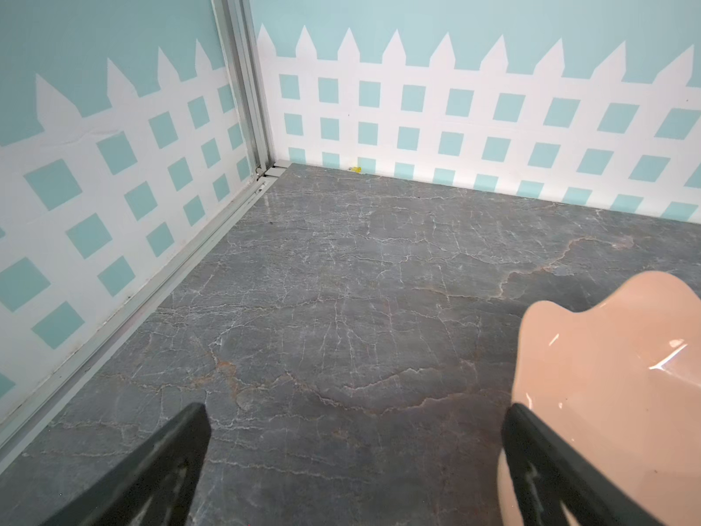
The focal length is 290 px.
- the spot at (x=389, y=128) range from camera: 418 millimetres
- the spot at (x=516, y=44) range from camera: 323 millimetres
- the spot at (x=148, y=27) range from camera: 289 millimetres
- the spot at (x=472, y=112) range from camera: 376 millimetres
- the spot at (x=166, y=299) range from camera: 265 millimetres
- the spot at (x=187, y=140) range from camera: 360 millimetres
